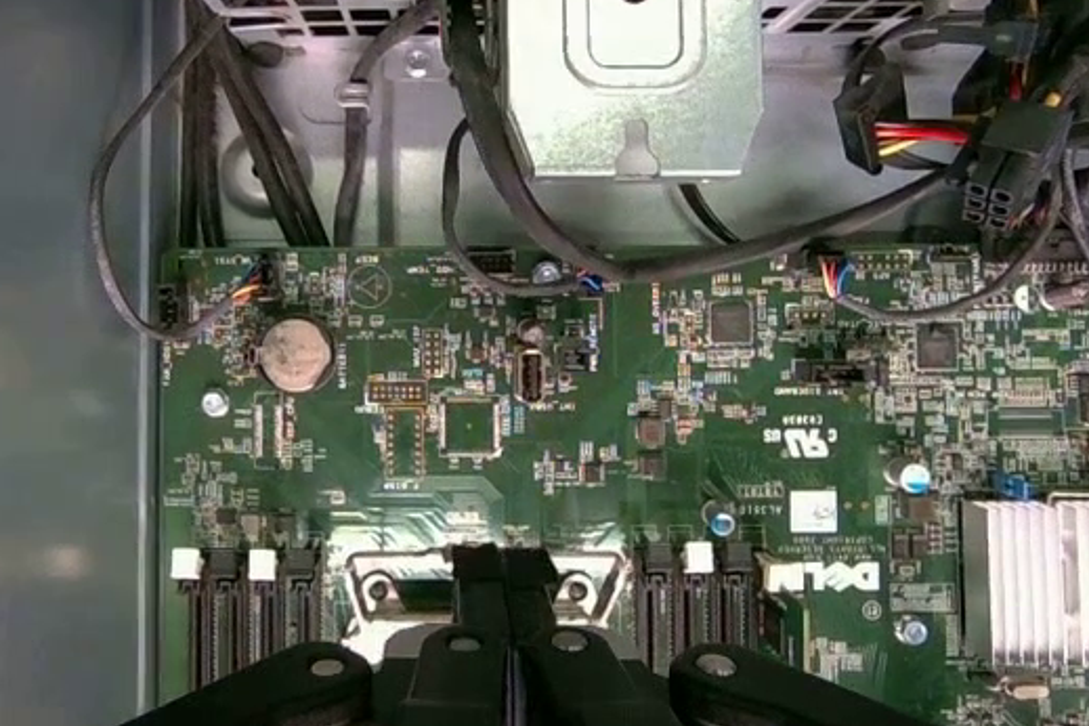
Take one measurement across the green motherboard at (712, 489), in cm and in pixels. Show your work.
True size ≈ 24.5 cm
Edge pixels: (160, 464), (1043, 504)
Size in the image = √((1043 − 160)² + (504 − 464)²) = 884 px
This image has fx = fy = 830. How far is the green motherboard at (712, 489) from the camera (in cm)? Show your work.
Depth = focal length × true size / size in the image = 830 × 24.5 / 884 = 23.0 cm
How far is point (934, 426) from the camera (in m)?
0.232
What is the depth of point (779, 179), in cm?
25.0
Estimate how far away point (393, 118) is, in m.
0.253
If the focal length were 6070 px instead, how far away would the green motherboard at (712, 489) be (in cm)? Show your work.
Depth = focal length × true size / size in the image = 6070 × 24.5 / 884 = 168.2 cm
